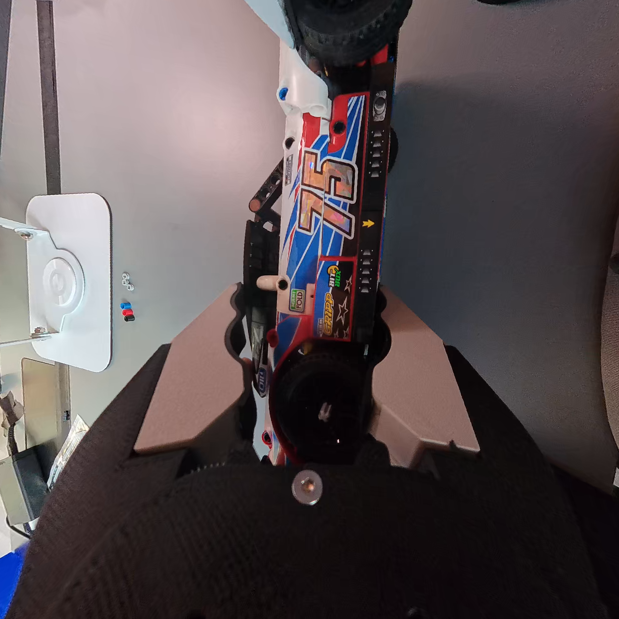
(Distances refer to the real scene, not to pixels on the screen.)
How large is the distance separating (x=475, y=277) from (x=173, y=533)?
8.60 inches

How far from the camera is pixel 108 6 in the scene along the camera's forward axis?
0.953 ft

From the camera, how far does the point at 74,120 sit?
324 millimetres

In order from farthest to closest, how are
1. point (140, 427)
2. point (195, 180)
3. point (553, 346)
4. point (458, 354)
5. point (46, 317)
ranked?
point (46, 317) > point (195, 180) > point (553, 346) > point (458, 354) > point (140, 427)

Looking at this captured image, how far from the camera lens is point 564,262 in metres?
0.175

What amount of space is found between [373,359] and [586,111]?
21.9 centimetres

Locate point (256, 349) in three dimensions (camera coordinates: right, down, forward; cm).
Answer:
(-2.7, 2.1, 13.5)

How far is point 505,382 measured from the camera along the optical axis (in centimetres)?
19.2

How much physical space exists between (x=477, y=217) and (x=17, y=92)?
1.959 feet

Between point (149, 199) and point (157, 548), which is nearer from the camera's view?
point (157, 548)

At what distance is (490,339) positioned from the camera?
0.193 meters

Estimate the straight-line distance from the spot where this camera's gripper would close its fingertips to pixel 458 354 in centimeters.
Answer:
8.7

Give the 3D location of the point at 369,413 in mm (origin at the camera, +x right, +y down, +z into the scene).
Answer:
(17, 29, 73)

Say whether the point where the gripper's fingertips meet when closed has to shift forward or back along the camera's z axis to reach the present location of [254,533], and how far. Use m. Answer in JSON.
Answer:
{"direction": "back", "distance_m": 0.108}

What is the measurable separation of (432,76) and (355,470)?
0.261 metres

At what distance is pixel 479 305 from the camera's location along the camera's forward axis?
0.194m

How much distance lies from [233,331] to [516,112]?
0.775 feet

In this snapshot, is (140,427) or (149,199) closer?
(140,427)

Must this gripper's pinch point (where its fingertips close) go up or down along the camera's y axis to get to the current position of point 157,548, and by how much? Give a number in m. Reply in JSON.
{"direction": "down", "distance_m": 0.053}

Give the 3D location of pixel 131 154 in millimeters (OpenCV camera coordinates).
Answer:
(-205, -177, 298)

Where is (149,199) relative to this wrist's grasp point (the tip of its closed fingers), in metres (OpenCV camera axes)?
(-0.181, -0.110, 0.141)

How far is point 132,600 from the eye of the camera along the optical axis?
0.038 meters

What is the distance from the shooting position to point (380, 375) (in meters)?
0.079

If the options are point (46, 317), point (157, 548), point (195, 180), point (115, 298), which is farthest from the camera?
point (46, 317)

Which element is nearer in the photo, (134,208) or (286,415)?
(286,415)

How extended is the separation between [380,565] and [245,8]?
37.8 centimetres

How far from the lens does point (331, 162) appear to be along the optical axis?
4.10 inches
